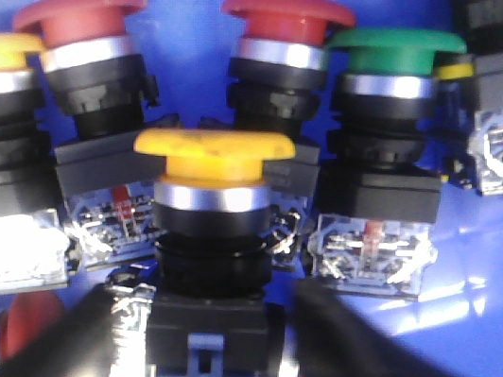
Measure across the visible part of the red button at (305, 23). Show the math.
Real size: about 2.9 cm
Endpoints: (247, 23), (355, 23)
Size in the image = 355 - 247 = 108 px
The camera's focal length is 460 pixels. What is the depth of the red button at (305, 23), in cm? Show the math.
Depth = focal length * real size / size in the image = 460 * 2.9 / 108 = 12.4 cm
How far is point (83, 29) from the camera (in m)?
0.13
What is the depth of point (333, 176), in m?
0.14
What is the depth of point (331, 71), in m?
0.16
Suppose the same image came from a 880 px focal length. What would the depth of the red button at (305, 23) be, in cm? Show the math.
Depth = focal length * real size / size in the image = 880 * 2.9 / 108 = 23.6 cm
